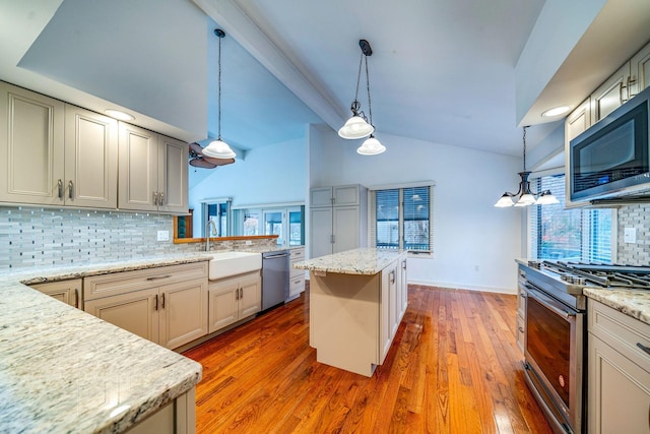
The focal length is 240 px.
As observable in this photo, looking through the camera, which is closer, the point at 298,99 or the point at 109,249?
the point at 109,249

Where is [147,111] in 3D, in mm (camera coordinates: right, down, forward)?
(-1495, -891, 2047)

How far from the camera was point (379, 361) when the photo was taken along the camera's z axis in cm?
192

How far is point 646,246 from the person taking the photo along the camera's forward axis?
67.1 inches

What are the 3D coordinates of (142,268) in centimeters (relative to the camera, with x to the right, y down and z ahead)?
(-147, 42, 195)

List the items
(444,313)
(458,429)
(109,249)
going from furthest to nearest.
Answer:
(444,313) → (109,249) → (458,429)

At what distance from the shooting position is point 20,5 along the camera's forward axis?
111 cm

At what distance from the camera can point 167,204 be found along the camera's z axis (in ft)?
8.02

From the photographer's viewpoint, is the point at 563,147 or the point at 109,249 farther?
the point at 563,147

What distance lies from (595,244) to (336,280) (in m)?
2.88

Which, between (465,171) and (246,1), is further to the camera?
(465,171)

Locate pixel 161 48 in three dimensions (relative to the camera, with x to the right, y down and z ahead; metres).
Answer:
(-1.46, -1.51, 2.17)

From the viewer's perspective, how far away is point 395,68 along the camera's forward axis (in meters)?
2.50

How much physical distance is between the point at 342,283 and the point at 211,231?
1.96 m

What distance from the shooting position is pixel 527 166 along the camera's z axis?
12.7 feet

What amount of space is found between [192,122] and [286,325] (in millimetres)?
2430

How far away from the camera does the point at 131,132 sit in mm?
2172

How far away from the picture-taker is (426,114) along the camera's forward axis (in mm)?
3408

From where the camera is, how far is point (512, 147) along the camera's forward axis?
377 centimetres

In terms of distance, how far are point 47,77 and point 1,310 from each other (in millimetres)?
1518

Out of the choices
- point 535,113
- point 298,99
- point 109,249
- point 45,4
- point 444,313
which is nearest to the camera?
point 45,4

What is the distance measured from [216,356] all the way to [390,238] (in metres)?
3.87

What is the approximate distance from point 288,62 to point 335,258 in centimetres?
258
